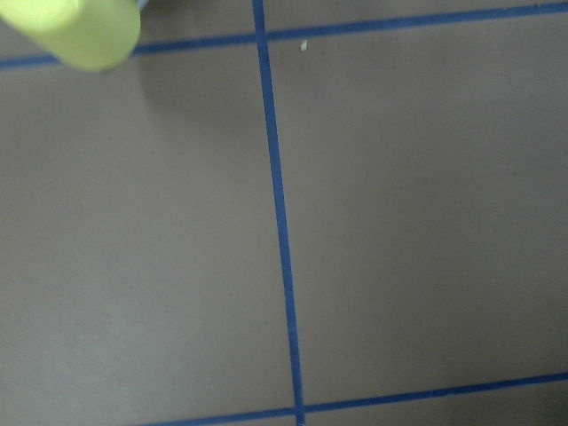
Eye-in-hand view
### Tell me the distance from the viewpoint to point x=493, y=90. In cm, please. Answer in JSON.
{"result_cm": 41}

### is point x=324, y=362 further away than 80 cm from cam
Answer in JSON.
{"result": false}

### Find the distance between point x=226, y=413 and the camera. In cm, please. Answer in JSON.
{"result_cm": 46}

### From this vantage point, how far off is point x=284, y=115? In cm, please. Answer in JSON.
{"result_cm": 40}

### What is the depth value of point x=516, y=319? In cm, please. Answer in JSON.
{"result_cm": 45}

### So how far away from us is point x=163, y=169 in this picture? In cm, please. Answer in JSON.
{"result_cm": 41}

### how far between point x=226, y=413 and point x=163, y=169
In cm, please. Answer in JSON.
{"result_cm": 27}

